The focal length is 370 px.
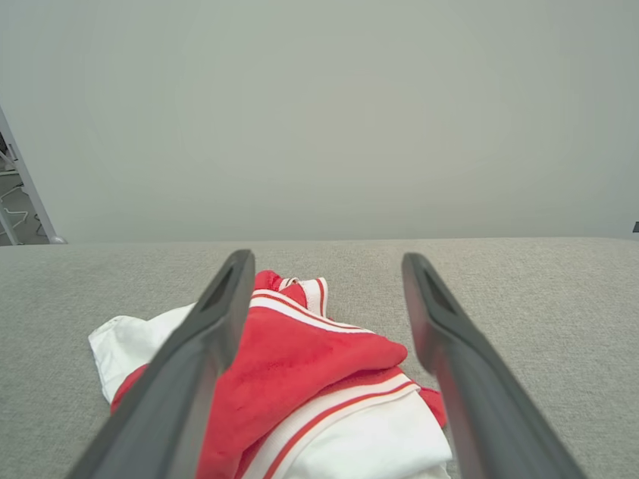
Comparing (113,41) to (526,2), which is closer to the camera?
(526,2)

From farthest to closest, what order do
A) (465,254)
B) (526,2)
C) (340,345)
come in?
(526,2)
(465,254)
(340,345)

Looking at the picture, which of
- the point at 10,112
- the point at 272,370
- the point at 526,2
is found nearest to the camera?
the point at 272,370

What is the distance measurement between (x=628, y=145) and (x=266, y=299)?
60.2cm

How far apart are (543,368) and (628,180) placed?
0.474 metres

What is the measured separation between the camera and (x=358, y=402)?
0.211 meters

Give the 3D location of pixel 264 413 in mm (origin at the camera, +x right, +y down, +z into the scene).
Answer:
(-26, 83, 180)

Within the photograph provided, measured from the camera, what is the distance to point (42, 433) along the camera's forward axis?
0.244m

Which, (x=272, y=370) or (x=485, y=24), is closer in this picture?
(x=272, y=370)

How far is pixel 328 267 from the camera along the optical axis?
411mm

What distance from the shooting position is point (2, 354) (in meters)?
0.313

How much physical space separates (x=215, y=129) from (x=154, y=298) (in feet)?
1.192

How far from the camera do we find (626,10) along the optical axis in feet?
1.508

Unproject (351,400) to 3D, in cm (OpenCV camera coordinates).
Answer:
(1.8, 9.0, 21.1)

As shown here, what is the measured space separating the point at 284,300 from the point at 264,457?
0.098 meters

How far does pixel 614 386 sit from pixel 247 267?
10.97 inches

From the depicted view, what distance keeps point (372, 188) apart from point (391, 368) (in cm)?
42.9

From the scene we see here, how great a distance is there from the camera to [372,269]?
1.308ft

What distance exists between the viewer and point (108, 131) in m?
0.672

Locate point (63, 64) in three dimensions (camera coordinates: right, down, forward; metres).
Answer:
(-0.447, -0.306, 0.621)

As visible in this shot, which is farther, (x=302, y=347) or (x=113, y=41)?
(x=113, y=41)

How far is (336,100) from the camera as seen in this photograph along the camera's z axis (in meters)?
0.577

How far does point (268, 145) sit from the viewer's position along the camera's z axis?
2.077 ft
